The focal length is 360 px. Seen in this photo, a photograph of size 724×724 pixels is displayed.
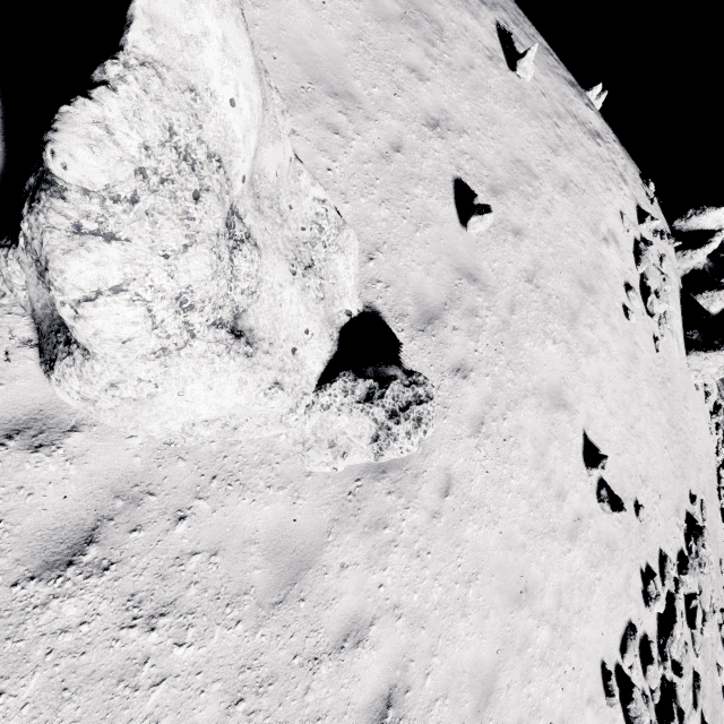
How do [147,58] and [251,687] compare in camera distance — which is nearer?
[147,58]

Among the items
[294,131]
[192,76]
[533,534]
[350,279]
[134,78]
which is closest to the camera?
[134,78]

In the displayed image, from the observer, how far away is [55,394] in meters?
3.28

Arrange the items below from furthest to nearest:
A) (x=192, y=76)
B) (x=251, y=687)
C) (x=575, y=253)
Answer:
(x=575, y=253), (x=251, y=687), (x=192, y=76)

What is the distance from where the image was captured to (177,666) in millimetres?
3371

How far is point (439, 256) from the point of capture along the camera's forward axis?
6.86 m

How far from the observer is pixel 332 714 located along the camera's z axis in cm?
414

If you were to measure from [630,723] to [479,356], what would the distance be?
30.4 ft

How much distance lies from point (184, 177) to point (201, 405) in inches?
76.1

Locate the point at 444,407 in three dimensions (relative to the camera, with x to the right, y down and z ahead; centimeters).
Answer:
(141, 79, 624)

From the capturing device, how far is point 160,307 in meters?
2.55

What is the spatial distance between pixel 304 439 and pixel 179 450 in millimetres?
1398

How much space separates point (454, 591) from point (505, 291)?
593 centimetres

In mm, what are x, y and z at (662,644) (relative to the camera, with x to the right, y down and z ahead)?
(8563, 8047, 10320)

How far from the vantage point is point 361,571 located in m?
4.74

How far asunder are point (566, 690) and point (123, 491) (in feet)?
29.2

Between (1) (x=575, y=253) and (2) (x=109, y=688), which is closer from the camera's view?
(2) (x=109, y=688)

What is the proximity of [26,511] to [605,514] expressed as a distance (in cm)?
1148

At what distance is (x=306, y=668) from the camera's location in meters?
4.07

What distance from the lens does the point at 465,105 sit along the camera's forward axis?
8250 mm

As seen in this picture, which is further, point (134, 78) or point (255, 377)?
point (255, 377)

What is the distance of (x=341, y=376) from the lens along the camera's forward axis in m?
4.47

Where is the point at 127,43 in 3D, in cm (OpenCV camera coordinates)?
(-135, -183, 208)
